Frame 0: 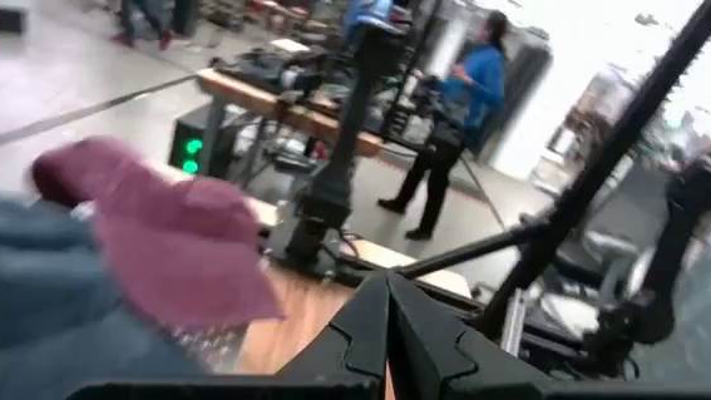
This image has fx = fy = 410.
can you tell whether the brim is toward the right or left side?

left

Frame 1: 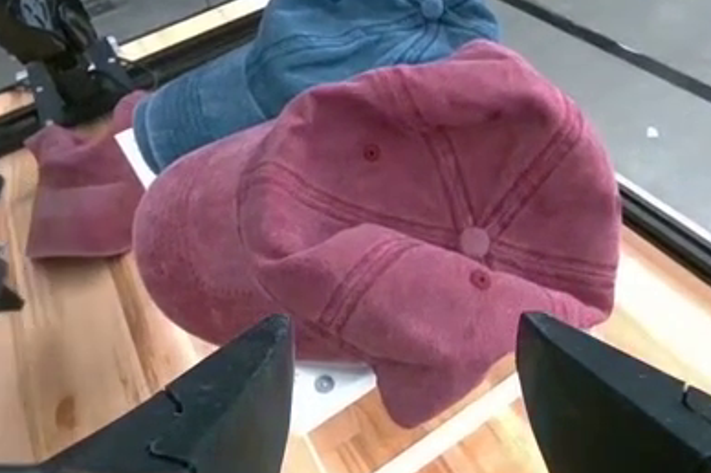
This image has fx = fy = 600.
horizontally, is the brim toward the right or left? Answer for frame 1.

left

